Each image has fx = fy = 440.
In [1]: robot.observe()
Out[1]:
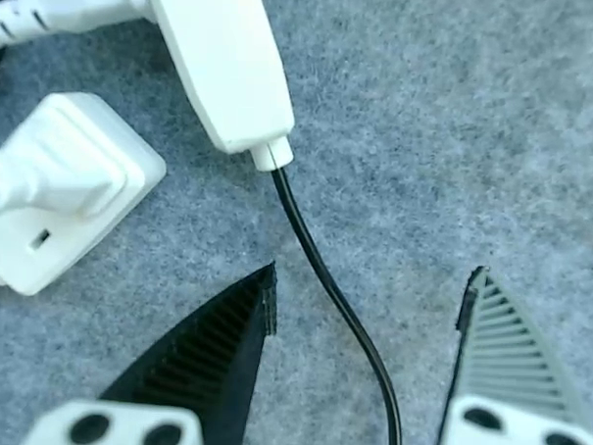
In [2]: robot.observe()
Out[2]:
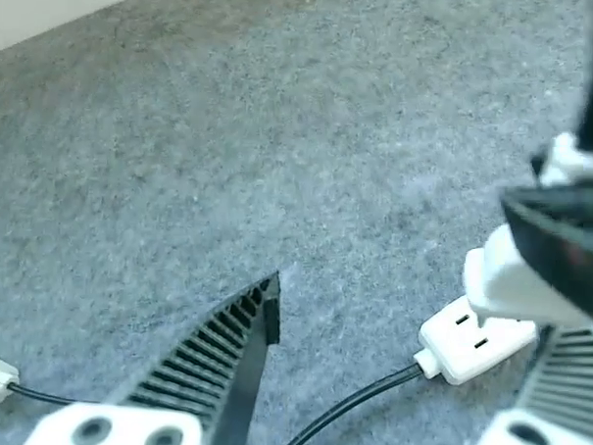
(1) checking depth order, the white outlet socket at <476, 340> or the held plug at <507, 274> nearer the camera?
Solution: The held plug
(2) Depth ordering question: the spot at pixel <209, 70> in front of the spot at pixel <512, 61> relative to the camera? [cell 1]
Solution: Yes
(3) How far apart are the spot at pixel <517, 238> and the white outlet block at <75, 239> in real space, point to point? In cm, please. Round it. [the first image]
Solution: Approx. 12 cm
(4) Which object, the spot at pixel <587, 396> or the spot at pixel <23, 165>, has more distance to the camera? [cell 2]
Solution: The spot at pixel <23, 165>
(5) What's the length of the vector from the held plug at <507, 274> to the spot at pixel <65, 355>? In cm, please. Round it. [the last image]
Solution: Approx. 24 cm
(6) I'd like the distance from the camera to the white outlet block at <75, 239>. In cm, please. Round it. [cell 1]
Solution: Approx. 11 cm
